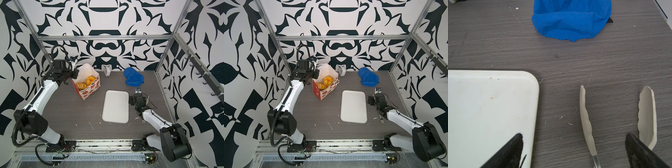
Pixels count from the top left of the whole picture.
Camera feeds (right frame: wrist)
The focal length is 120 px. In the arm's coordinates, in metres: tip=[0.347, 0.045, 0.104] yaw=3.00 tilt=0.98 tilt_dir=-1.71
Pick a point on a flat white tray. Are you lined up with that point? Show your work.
Flat white tray: at (471, 111)
Where the gripper would land, going straight down: (574, 140)
Error right in the image ≈ -0.164 m
Error up in the image ≈ 0.040 m
Image right, in the arm's axes = (cos(yaw), sin(yaw)) = (cos(3.00), sin(3.00)) = (-0.990, 0.141)
Image up, in the arm's axes = (-sin(yaw), cos(yaw)) = (-0.141, -0.990)
Move = error right × image right + error up × image up = -0.164 × (-0.990, 0.141) + 0.040 × (-0.141, -0.990) = (0.157, -0.063) m
Target = tip + move = (0.347, 0.045) + (0.157, -0.063) = (0.504, -0.018) m
Length of the move = √(0.157² + (-0.063)²) = 0.169 m
Lined up (within 0.02 m)? 0.169 ≥ 0.02, so no
